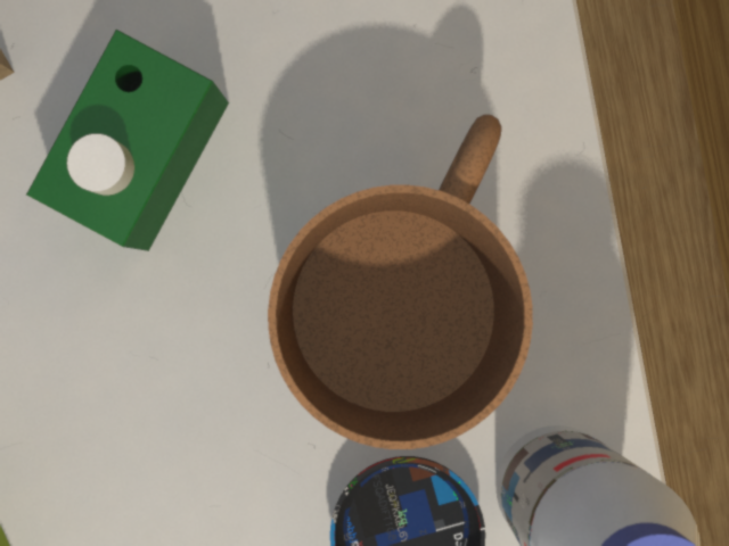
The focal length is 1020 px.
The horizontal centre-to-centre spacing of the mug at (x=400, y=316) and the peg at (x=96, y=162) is 111 mm.
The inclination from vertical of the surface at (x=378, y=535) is 90 degrees.
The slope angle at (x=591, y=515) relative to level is 69 degrees.
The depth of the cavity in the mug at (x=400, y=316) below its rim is 74 mm.
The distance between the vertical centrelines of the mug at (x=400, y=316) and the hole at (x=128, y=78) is 122 mm.
